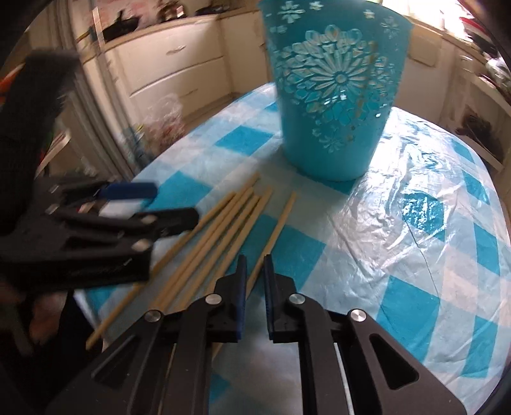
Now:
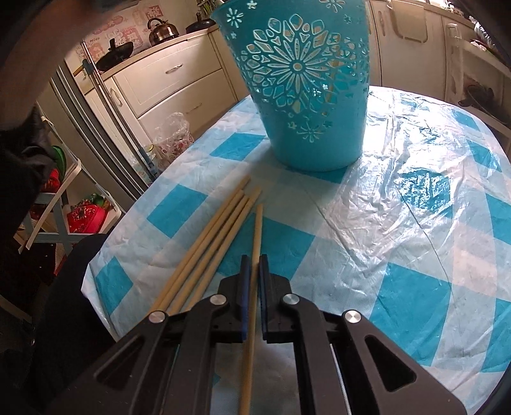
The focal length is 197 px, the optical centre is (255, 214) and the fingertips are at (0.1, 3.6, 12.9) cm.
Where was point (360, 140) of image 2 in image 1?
[370, 157]
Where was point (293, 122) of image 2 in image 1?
[318, 130]
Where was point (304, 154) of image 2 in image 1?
[319, 162]
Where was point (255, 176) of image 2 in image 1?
[265, 175]
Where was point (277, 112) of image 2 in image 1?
[304, 116]
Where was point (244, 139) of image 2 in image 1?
[251, 133]
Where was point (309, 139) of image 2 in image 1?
[329, 149]
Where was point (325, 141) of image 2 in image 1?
[343, 153]
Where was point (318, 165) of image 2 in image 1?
[331, 175]
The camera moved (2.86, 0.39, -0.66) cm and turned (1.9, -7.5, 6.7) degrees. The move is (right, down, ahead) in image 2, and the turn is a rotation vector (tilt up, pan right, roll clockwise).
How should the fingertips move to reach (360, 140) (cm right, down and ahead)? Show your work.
Same point in image 1: (370, 157)
Lens distortion: too large to triangulate
Depth ≈ 15.0 cm
Right of the camera ≈ 9.4 cm
Down from the camera ≈ -6.6 cm
From the fingertips = (right, down, depth) - fingertips = (9.4, -6.6, 15.0) - (0.1, 3.6, 12.9) = (9.3, -10.2, 2.1) cm
If I closed now, would that point be between the fingertips? no
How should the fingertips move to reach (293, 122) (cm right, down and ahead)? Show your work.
Same point in image 1: (318, 130)
Lens distortion: noticeable, but triangulation still works here
With the camera's turn undone = (318, 130) rotated by (-1.9, 7.5, -6.7) degrees = (336, 125)
Parallax in x = 336 - 293 = 43 px
Pixels from centre = 336 - 255 = 81 px
Depth = (focal length × move right - pixels from centre × move ahead) / parallax = (197 × 2.86 - 81 × (-0.66)) / 43 = (563.42 - (-53.46)) / 43 = 616.88 / 43 = 14.3 cm
Right of the camera ≈ 3.0 cm
Down from the camera ≈ -7.3 cm
From the fingertips = (right, down, depth) - fingertips = (3.0, -7.3, 14.3) - (0.1, 3.6, 12.9) = (2.9, -10.9, 1.4) cm
If I closed now, would that point be between the fingertips? no
